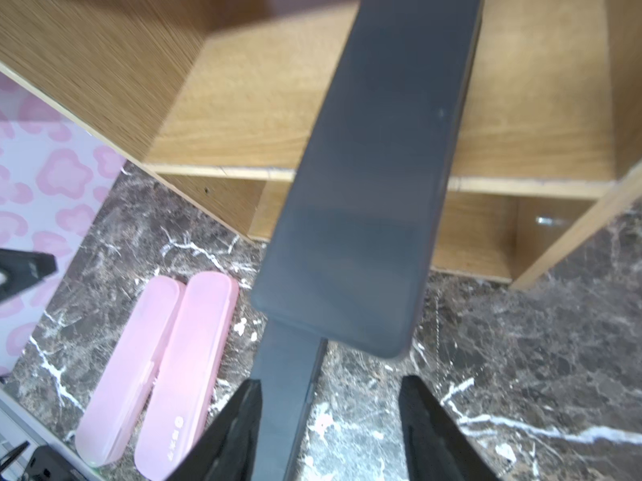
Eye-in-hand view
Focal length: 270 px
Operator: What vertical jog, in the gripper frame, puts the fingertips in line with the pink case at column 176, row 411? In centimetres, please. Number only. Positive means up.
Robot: -21.0
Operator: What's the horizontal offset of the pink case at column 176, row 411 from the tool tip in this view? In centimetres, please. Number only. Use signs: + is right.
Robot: -16.9
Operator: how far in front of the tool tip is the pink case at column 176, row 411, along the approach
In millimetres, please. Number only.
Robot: 129
